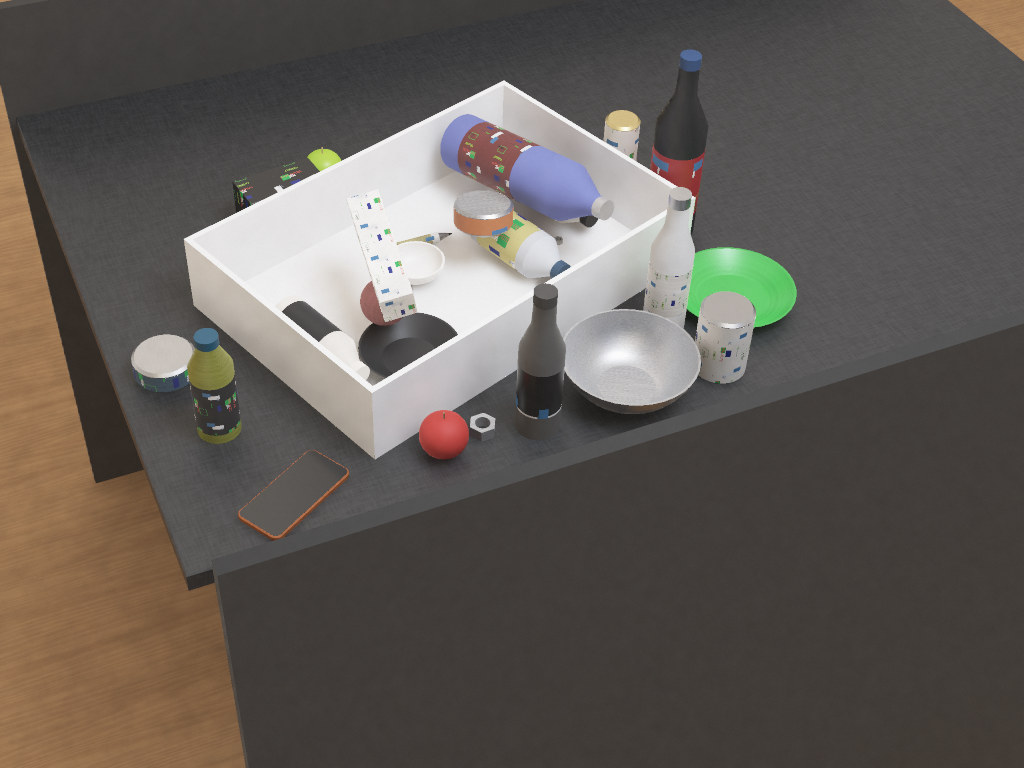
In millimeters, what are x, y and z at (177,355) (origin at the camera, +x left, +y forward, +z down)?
(447, 2015, -38)

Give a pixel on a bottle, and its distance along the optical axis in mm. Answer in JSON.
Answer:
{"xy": [682, 131], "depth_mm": 2145}

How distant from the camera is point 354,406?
1.909 metres

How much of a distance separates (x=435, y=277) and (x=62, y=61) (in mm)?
757

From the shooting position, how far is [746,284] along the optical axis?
2206 mm

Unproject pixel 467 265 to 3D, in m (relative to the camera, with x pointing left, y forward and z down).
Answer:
(0.065, 2.219, -0.174)

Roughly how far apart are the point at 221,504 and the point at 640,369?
1.955 feet

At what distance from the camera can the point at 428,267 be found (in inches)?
86.86

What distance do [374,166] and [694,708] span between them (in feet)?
2.998

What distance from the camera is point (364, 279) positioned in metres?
2.188

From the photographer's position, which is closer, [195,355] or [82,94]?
[195,355]

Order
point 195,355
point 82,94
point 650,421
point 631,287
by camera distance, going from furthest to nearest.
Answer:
point 82,94 > point 631,287 > point 650,421 > point 195,355

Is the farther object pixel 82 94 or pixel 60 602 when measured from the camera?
pixel 60 602

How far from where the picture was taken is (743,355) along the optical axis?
2.031 metres

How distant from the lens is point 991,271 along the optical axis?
225.3 centimetres

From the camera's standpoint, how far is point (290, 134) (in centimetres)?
244.6

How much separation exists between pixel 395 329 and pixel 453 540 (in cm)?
66.6

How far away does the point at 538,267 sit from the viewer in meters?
2.159
